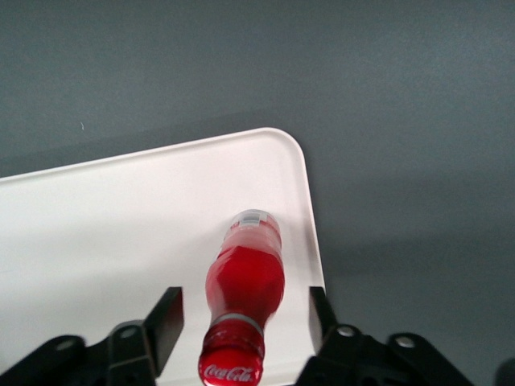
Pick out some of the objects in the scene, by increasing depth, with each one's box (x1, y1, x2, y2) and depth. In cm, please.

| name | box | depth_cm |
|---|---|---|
| red coca-cola bottle | [199, 210, 285, 386] | 16.8 |
| white plastic tray | [0, 128, 323, 385] | 30.7 |

